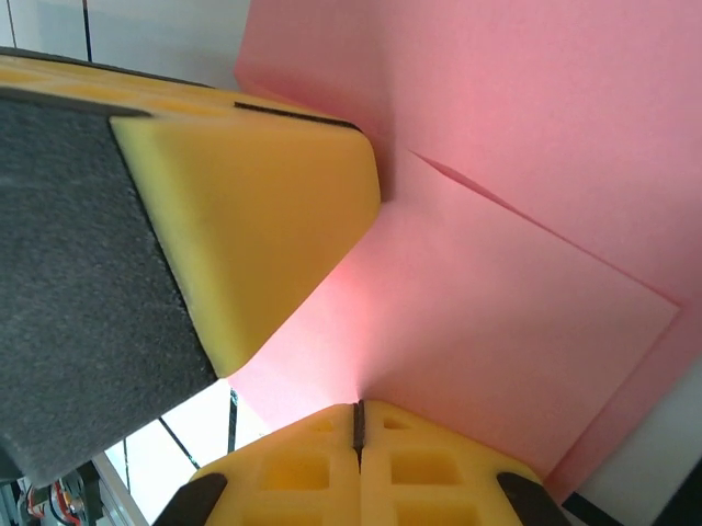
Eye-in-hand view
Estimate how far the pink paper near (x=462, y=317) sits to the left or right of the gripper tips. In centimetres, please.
1.7 right

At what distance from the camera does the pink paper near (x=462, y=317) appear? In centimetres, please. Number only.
7.3

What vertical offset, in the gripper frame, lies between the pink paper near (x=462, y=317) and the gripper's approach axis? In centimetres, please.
3.2 up

